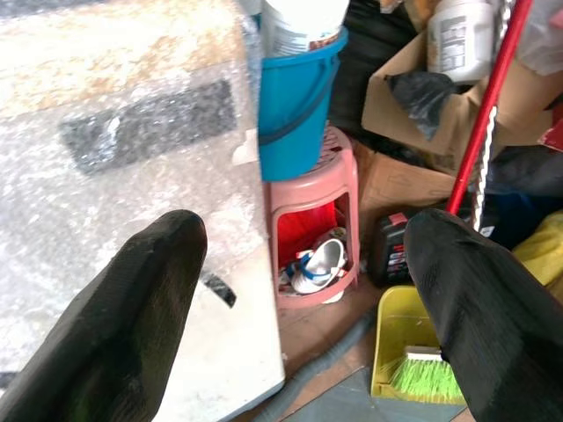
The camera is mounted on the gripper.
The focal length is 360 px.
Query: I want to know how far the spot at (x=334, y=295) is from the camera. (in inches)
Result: ~37.3 inches
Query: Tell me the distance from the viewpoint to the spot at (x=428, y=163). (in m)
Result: ~0.898 meters
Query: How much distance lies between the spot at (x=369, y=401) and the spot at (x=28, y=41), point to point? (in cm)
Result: ~90.7 centimeters
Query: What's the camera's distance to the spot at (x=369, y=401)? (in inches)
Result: ~33.4 inches
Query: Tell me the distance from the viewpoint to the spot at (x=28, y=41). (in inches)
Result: ~10.4 inches
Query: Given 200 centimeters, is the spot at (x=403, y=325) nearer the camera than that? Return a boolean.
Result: True
